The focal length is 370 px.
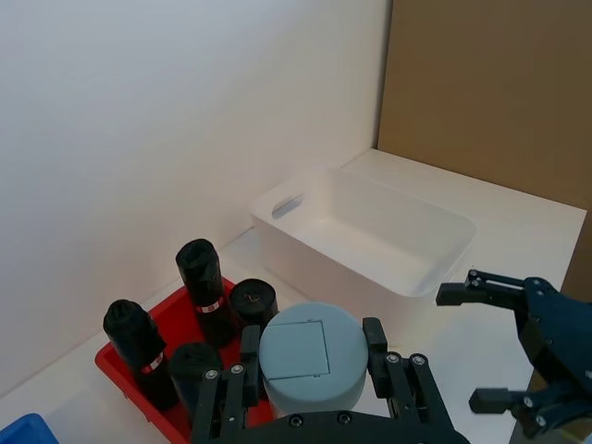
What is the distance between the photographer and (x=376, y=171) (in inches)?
34.91

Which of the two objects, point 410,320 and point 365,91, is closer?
point 410,320

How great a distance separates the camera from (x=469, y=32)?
28.93 inches

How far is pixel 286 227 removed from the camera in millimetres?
652

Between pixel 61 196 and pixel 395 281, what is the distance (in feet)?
1.556

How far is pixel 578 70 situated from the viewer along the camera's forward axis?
0.647 m

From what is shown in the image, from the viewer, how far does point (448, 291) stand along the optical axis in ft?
0.878

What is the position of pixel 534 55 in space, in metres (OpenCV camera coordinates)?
(0.445, -0.305, 0.679)

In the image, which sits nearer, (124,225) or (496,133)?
(124,225)

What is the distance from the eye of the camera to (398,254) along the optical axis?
626 millimetres

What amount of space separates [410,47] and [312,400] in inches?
33.65

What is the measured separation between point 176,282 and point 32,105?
32.9 cm

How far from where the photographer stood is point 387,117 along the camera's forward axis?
3.053ft

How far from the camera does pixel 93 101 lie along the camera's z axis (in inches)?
16.03

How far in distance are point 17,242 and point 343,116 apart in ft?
2.149

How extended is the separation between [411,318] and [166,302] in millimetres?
305

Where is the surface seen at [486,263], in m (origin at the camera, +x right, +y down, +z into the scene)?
(0.317, 0.077, 0.610)

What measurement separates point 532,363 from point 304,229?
0.474 meters

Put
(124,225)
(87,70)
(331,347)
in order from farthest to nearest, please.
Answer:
(124,225), (87,70), (331,347)

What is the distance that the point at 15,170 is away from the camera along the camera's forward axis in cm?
37.1

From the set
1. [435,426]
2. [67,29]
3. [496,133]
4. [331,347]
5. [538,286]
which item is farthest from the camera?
[496,133]

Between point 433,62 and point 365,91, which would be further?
point 365,91

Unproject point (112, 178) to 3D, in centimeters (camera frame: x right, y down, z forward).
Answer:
(-23.3, -4.9, 45.6)
